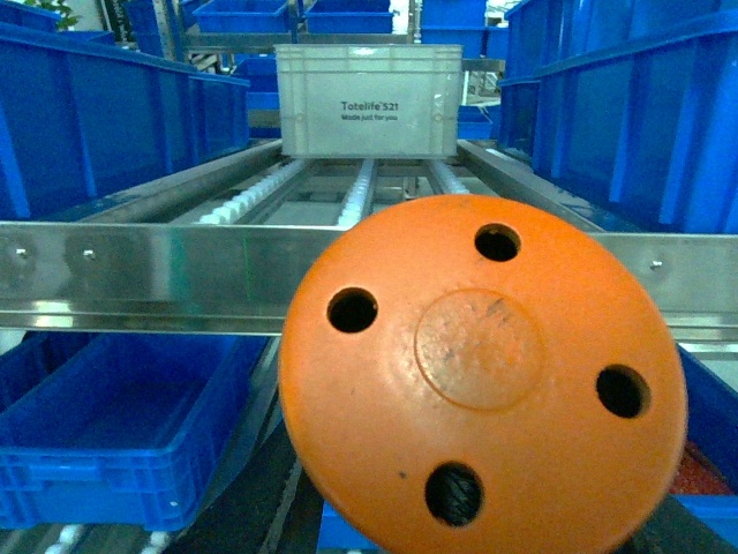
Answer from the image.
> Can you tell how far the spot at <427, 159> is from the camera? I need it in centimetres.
~101 centimetres.
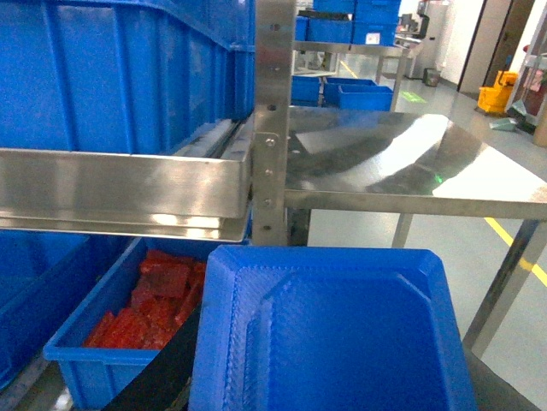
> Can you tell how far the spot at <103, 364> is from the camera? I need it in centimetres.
~63 centimetres.
